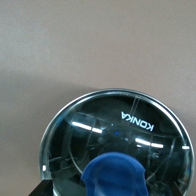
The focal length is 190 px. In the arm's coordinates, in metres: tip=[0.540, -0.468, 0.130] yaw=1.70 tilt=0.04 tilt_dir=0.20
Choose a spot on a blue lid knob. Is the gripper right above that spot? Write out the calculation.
Blue lid knob: pixel (115, 185)
Going straight down, the gripper lands at: (109, 191)
Gap right in the picture ≈ 0.006 m
Gap up in the picture ≈ 0.005 m
Picture right, in the arm's axes = (cos(yaw), sin(yaw)) = (cos(1.70), sin(1.70)) = (-0.129, 0.992)
Picture up, in the arm's axes = (-sin(yaw), cos(yaw)) = (-0.992, -0.129)
Move = gap right × picture right + gap up × picture up = 0.006 × (-0.129, 0.992) + 0.005 × (-0.992, -0.129) = (-0.006, 0.005) m
New position = tip + move = (0.540, -0.468) + (-0.006, 0.005) = (0.534, -0.463) m
Distance to move = √((-0.006)² + 0.005²) = 0.008 m
Lined up (within 0.02 m)? 0.008 < 0.02, so yes
